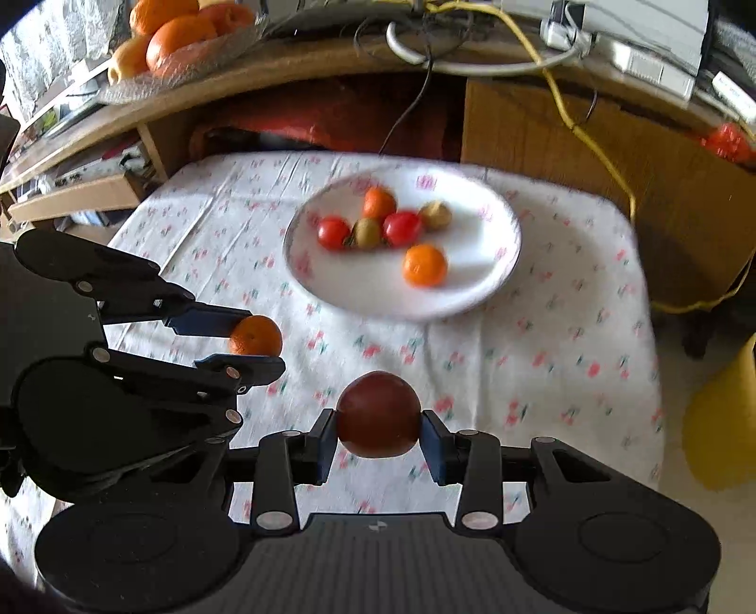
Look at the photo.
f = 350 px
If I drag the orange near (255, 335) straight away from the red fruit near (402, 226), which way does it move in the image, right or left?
left

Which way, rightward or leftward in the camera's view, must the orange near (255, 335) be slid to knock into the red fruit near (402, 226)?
rightward

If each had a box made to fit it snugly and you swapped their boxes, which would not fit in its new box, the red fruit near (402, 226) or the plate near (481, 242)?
the plate

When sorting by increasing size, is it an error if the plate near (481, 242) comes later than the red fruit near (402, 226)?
no

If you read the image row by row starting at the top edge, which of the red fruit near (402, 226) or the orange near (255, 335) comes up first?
the red fruit

